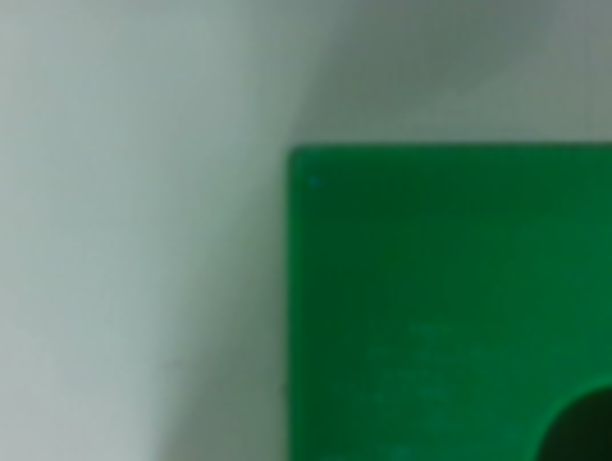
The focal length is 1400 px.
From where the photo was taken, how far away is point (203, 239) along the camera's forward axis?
0.15 metres

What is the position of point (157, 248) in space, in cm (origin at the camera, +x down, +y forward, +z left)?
(0.2, 15.3, 1.6)

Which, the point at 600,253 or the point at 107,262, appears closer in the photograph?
the point at 600,253

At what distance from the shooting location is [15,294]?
15.2 cm

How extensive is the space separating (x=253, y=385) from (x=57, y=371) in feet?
0.07

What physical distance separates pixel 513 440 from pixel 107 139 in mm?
117

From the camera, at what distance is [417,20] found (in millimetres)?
153

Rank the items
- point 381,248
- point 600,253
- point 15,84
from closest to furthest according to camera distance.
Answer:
1. point 600,253
2. point 381,248
3. point 15,84

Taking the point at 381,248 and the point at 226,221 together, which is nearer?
the point at 381,248

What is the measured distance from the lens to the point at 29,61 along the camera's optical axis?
15.1 centimetres

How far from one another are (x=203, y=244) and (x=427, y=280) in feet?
0.34

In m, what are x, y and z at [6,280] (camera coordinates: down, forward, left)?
(0.005, 0.152, 0.033)

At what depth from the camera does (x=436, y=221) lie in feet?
0.16

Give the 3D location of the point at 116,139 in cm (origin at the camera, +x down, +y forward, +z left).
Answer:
(-1.0, 15.2, 2.1)

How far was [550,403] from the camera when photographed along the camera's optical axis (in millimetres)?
36

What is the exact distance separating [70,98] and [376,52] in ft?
0.11

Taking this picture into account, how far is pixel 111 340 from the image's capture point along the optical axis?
0.15 metres

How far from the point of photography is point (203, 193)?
0.15 m

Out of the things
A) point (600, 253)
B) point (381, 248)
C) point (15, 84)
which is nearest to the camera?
point (600, 253)

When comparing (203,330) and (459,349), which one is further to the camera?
(203,330)

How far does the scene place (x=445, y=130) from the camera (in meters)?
0.15

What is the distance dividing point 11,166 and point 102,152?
0.033ft
